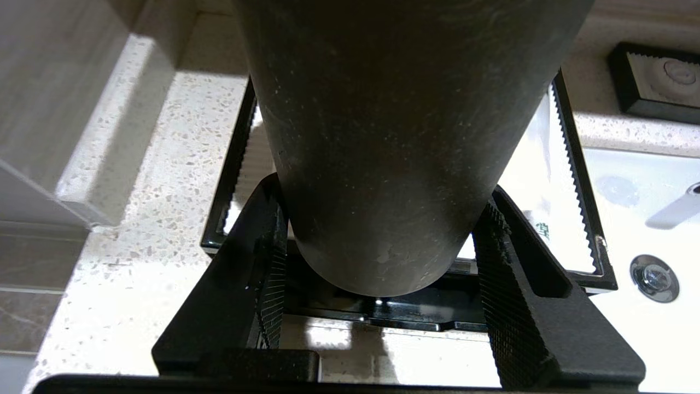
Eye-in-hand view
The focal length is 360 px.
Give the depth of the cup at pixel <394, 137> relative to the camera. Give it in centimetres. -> 6.6 cm
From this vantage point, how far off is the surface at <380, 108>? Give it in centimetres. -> 6.0 cm
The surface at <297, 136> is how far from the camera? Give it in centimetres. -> 7.4 cm
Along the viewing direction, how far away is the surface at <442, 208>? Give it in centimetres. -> 8.6 cm
